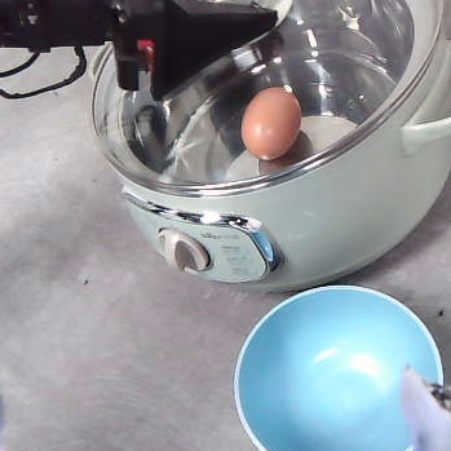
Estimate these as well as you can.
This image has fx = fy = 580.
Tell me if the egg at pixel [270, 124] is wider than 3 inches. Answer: No.
